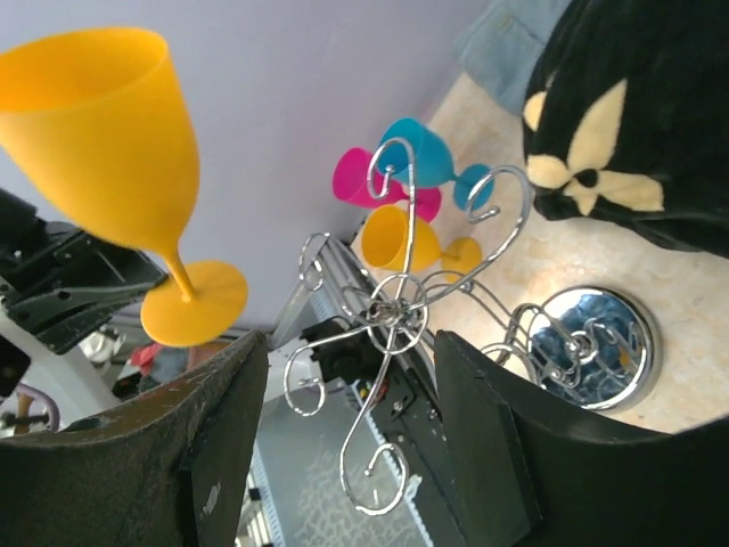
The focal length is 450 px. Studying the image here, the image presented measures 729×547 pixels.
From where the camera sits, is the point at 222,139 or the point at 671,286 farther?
the point at 222,139

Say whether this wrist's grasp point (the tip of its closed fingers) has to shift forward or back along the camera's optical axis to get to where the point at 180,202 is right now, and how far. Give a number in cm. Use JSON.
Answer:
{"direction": "forward", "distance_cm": 8.1}

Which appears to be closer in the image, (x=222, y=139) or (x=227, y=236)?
(x=222, y=139)

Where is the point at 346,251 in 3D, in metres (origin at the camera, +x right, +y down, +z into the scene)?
(-0.035, -0.053, 0.910)

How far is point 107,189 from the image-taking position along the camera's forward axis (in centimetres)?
20.0

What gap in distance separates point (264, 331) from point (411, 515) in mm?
552

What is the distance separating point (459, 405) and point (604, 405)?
441 millimetres

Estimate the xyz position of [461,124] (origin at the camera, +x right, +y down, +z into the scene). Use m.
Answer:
(0.159, -0.248, 0.724)

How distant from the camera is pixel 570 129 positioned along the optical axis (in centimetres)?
40.3

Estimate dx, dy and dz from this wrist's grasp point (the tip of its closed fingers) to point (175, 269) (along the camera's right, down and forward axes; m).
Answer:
(-0.115, -0.025, 0.133)

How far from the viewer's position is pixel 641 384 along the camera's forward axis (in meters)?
0.453

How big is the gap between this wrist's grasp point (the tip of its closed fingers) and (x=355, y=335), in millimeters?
593

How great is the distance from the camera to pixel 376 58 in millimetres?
735

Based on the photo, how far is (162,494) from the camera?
0.221ft

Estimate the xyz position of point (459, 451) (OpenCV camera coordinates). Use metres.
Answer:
(0.025, 0.045, 0.115)

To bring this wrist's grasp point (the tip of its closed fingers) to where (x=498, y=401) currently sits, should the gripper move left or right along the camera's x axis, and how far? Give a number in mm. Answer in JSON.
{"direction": "right", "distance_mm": 30}

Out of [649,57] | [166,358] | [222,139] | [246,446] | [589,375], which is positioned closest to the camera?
[246,446]

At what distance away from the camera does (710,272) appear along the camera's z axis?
1.440ft

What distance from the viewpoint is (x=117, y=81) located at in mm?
213

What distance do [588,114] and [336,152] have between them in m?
0.509

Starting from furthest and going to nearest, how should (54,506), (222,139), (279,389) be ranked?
1. (222,139)
2. (279,389)
3. (54,506)

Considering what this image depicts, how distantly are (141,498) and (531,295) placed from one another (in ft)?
1.887

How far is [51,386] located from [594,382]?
0.576 meters

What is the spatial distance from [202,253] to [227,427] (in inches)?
31.55

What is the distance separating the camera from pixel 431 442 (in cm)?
65.5

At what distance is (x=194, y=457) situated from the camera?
0.080 meters

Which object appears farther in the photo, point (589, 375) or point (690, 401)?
point (589, 375)
